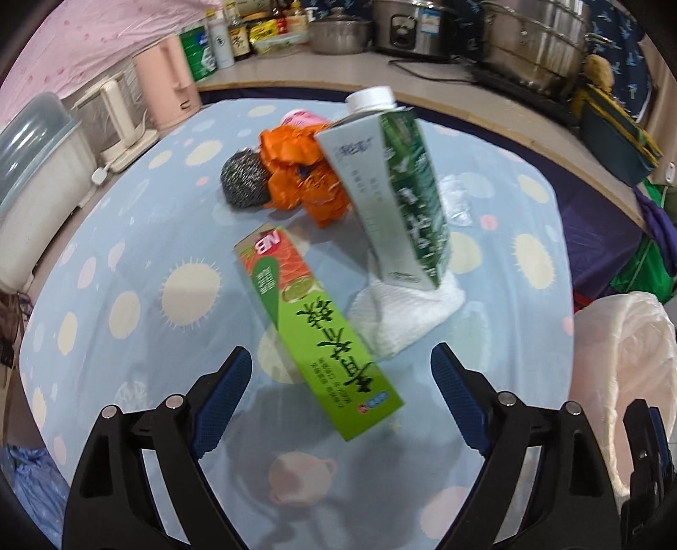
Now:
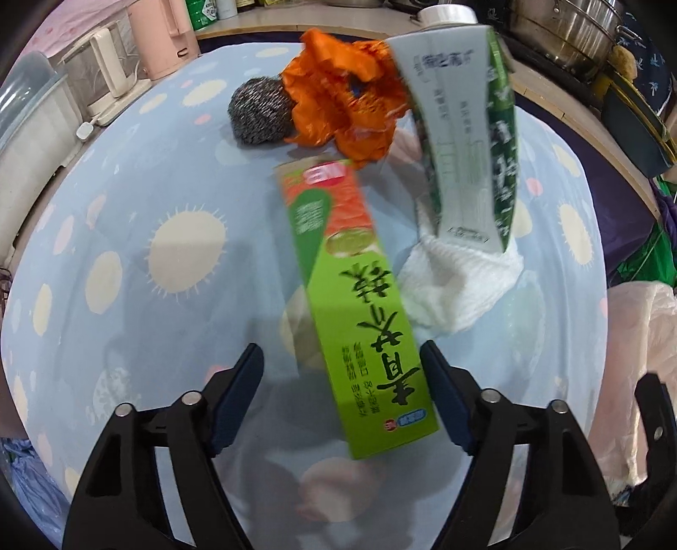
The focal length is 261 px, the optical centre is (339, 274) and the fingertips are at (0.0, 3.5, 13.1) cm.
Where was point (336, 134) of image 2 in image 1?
[303, 200]
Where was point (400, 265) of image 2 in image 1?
[350, 305]
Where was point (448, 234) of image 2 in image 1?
[390, 278]
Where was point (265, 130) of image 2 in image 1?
[249, 198]
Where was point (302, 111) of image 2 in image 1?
[276, 181]
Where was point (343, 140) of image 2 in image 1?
[307, 205]
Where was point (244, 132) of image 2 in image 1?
[233, 199]
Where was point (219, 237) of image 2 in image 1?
[215, 284]
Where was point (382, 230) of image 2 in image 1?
[337, 277]
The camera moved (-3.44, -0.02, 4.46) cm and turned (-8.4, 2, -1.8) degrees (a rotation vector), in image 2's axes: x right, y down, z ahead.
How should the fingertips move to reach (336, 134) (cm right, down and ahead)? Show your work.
Match in image 1: (303, 200)
Lens distortion: significant, but it mostly cancels in the depth
With the camera's turn undone = (303, 200) rotated by (8.4, -2, 1.8) degrees = (295, 155)
Parallax in x = 295 - 336 = -41 px
Pixels from centre = 295 - 339 = -44 px
Depth = (focal length * move right - pixels from centre * move ahead) / parallax = (261 * (-3.44) - (-44) * 4.46) / (-41) = (-897.84 - (-196.24)) / (-41) = -701.6 / (-41) = 17.1 cm
Right of the camera ~ -0.2 cm
Down from the camera ~ -10.2 cm
From the fingertips = (right, down, depth) - fingertips = (-0.2, -10.2, 17.1) - (0.0, 3.5, 13.1) = (-0.2, -13.7, 4.0) cm
Between the fingers? no
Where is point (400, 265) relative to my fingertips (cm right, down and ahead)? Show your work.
Match in image 1: (350, 305)
Lens distortion: small
With the camera's turn undone = (350, 305) rotated by (8.4, -2, 1.8) degrees = (340, 267)
Parallax in x = 340 - 400 = -60 px
Pixels from centre = 340 - 339 = 1 px
Depth = (focal length * move right - pixels from centre * move ahead) / parallax = (261 * (-3.44) - 1 * 4.46) / (-60) = (-897.84 - 4.46) / (-60) = -902.3 / (-60) = 15.0 cm
Right of the camera = (x - centre x) * depth / focal length = (400 - 339) * 15.0 / 261 = 3.5 cm
Down from the camera = (y - centre y) * depth / focal length = (265 - 274) * 15.0 / 261 = -0.5 cm
From the fingertips = (right, down, depth) - fingertips = (3.5, -0.5, 15.0) - (0.0, 3.5, 13.1) = (3.5, -4.0, 1.9) cm
Between the fingers? no
